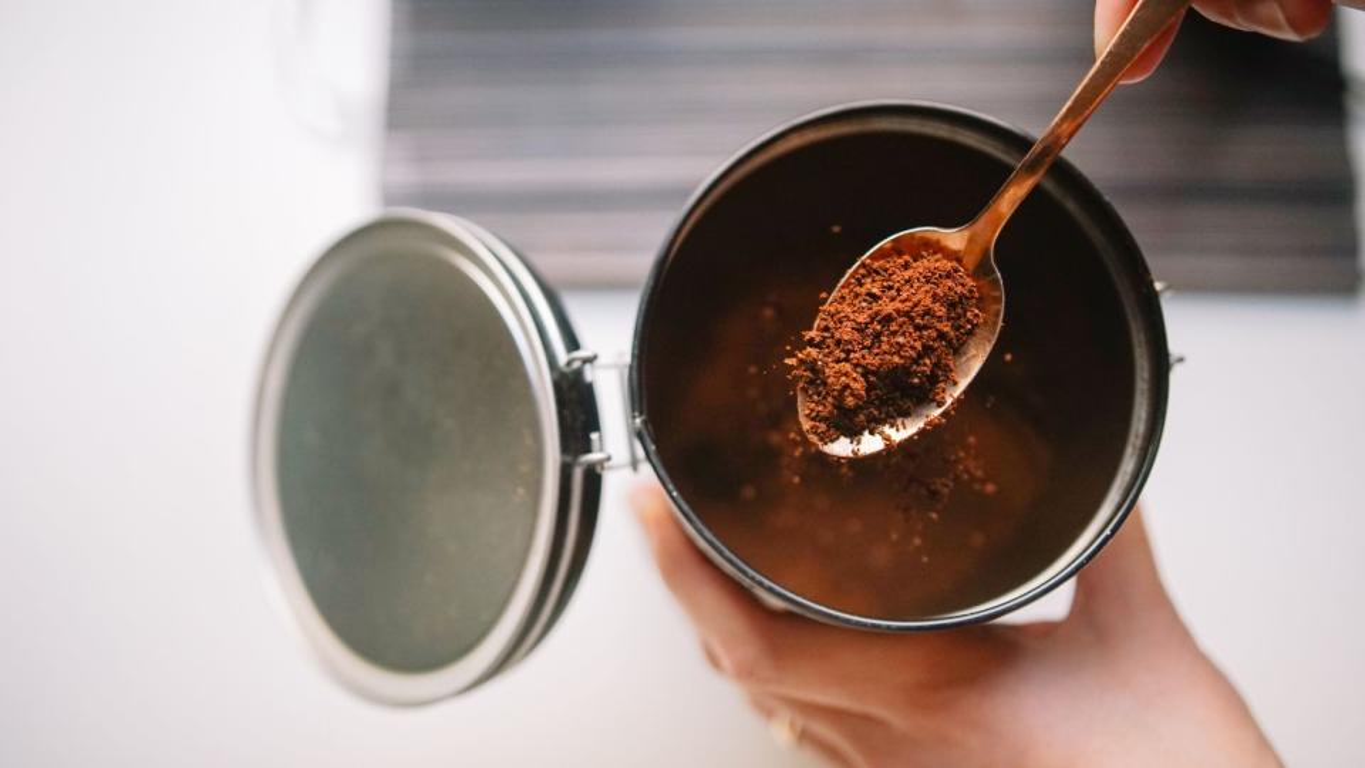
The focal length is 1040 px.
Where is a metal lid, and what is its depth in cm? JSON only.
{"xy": [421, 460], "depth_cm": 21.9}
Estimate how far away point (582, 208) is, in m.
0.285
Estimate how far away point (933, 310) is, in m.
0.181
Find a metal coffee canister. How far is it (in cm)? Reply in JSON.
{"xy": [516, 444], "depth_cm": 20.4}
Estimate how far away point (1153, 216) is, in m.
0.280
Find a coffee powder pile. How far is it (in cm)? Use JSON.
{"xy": [885, 343], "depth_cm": 17.9}
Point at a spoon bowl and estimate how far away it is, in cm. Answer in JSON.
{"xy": [964, 352], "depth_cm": 19.0}
